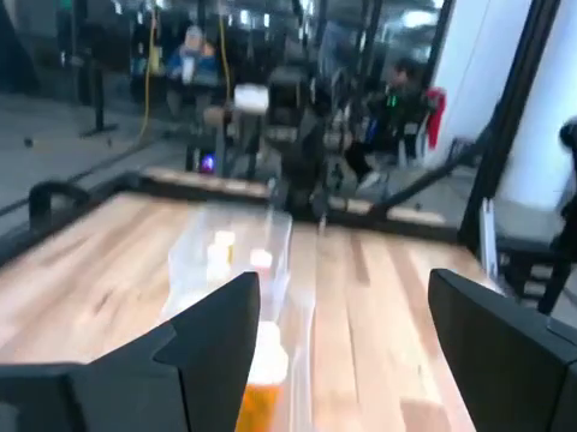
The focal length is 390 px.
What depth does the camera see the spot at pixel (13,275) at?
About 494 mm
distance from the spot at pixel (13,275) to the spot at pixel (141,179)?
About 383 mm
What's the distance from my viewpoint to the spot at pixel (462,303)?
About 84 mm
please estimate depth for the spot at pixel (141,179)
About 844 mm
